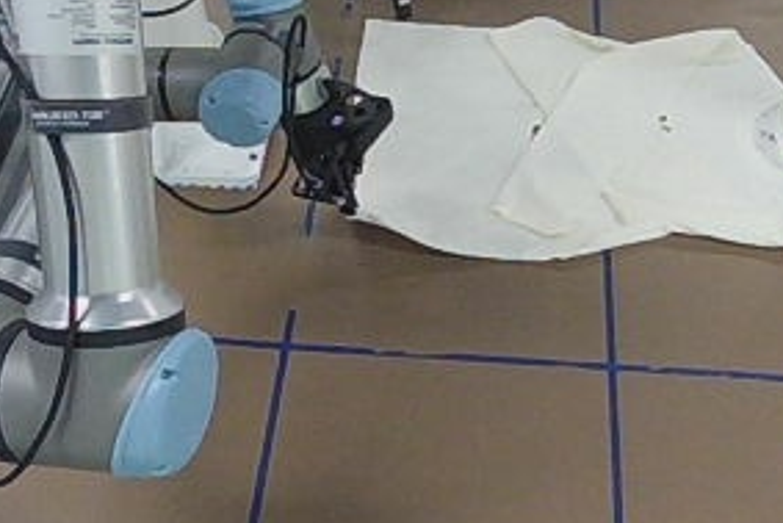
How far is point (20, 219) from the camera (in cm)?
88.6
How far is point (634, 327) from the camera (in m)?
1.27
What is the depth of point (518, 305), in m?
1.29
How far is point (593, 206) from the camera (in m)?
1.39
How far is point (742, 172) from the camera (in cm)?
143.0
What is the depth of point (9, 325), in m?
0.79
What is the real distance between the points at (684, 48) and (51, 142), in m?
1.14
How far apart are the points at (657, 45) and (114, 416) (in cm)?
113.8
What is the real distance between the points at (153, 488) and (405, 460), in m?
0.28
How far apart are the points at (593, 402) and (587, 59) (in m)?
0.62
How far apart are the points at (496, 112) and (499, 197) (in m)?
0.18
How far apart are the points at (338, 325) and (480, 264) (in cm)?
20.5
